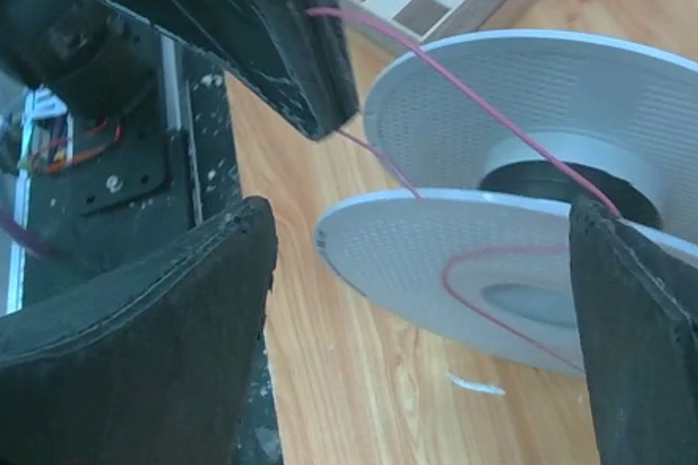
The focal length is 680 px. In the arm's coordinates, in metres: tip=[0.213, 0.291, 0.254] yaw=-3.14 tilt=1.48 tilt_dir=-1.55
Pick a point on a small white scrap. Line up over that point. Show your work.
Small white scrap: pixel (470, 385)
Spot straight below the gripper: (510, 433)
Offset right in the image ~ -0.021 m
Offset up in the image ~ 0.025 m
Image right, in the arm's axes = (cos(yaw), sin(yaw)) = (cos(-3.14), sin(-3.14)) = (-1.000, -0.002)
Image up, in the arm's axes = (-sin(yaw), cos(yaw)) = (0.002, -1.000)
Move = offset right * image right + offset up * image up = -0.021 * (-1.000, -0.002) + 0.025 * (0.002, -1.000) = (0.021, -0.025) m
Goal = tip + move = (0.213, 0.291) + (0.021, -0.025) = (0.234, 0.266) m
Length of the move = sqrt(0.021**2 + (-0.025)**2) = 0.033 m
Lined up already (within 0.02 m)? 0.033 >= 0.02, so no
